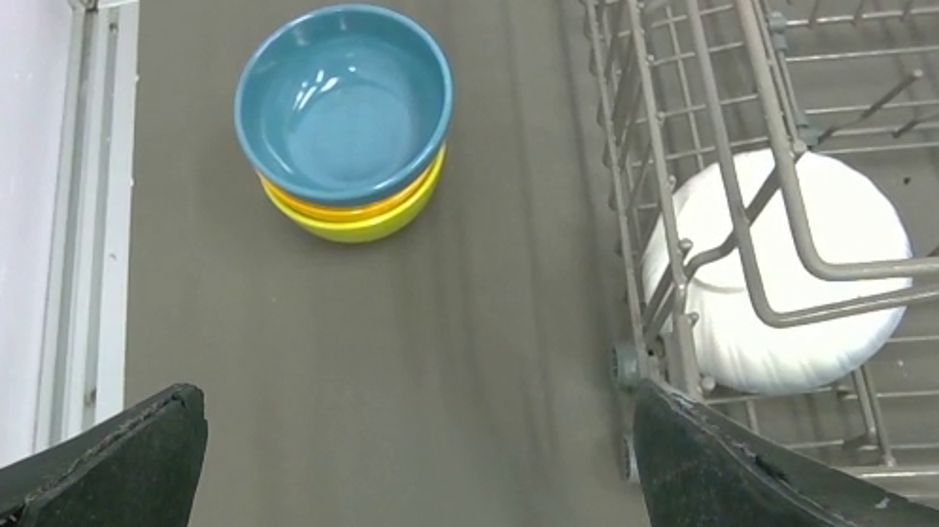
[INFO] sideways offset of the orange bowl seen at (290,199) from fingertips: left 0.067 meters
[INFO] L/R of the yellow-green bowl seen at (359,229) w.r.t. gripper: left
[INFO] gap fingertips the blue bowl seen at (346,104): 0.309 meters
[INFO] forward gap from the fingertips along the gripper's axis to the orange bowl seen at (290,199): 0.215 meters
